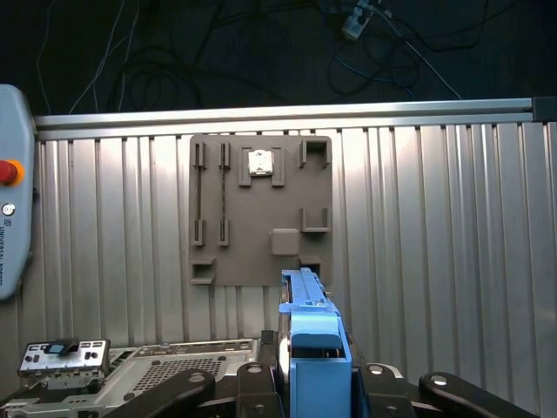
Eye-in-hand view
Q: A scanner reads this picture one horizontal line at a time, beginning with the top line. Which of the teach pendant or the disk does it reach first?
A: the teach pendant
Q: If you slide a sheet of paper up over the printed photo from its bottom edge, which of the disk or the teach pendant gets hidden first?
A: the disk
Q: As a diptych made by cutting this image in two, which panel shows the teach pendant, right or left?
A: left
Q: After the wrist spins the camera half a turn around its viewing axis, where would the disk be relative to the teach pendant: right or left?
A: left
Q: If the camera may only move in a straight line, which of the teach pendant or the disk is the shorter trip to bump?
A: the disk
